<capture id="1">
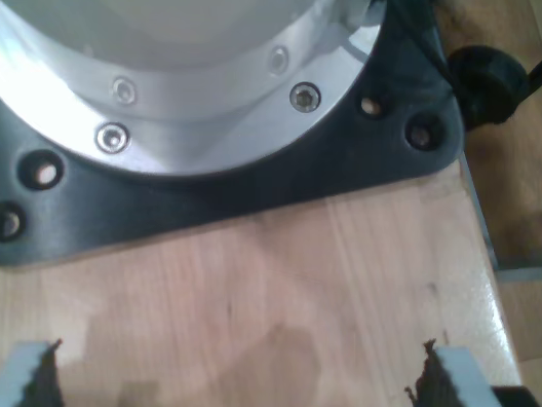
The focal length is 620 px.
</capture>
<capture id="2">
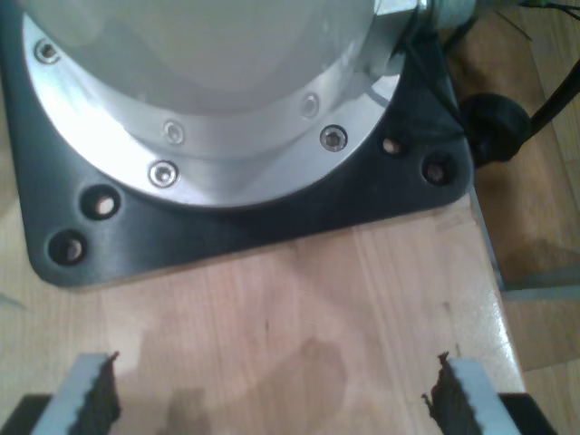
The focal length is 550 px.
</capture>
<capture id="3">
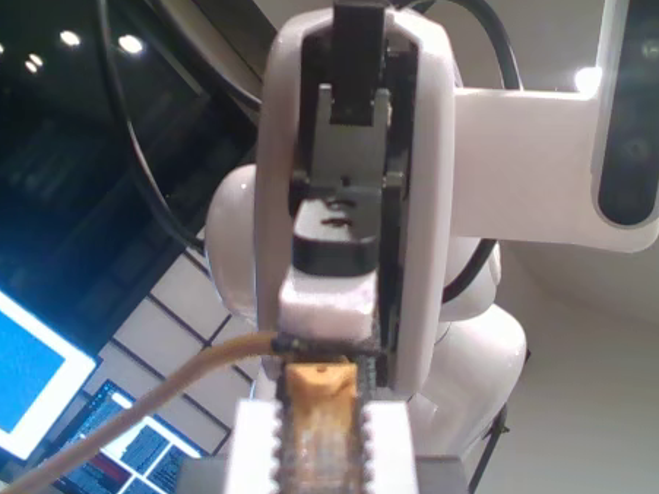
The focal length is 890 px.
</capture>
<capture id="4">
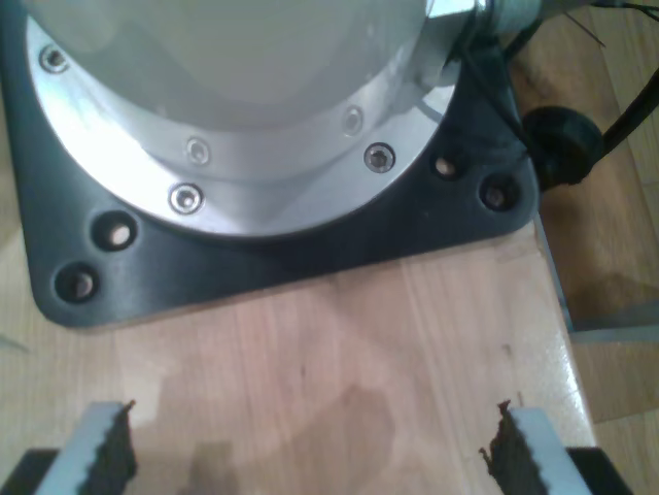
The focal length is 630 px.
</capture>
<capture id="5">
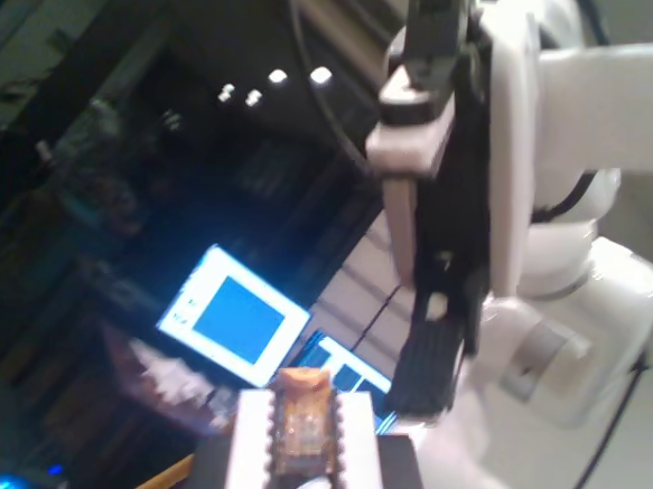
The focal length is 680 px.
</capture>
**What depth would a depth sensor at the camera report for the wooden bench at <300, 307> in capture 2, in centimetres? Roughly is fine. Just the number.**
18

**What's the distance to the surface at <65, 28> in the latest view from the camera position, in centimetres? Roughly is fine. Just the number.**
277

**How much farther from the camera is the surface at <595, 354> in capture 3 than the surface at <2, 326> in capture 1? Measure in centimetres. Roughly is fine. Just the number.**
282

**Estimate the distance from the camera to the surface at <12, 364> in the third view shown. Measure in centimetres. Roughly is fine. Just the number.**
189

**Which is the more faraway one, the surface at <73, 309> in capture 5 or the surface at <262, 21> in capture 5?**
surface at <262, 21> in capture 5

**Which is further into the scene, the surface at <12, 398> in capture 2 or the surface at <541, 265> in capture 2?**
surface at <541, 265> in capture 2

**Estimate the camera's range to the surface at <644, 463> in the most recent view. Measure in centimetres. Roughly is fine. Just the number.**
249

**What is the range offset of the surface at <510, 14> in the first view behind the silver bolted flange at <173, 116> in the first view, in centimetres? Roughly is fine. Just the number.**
79

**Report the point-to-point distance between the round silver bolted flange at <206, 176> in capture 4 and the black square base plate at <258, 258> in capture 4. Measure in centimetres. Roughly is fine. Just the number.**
3

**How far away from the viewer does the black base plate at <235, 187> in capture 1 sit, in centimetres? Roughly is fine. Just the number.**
18

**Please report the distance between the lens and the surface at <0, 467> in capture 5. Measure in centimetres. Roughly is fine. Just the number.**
160

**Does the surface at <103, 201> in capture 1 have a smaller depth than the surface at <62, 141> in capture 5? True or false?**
True

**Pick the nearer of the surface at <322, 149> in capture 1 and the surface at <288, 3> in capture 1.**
surface at <288, 3> in capture 1

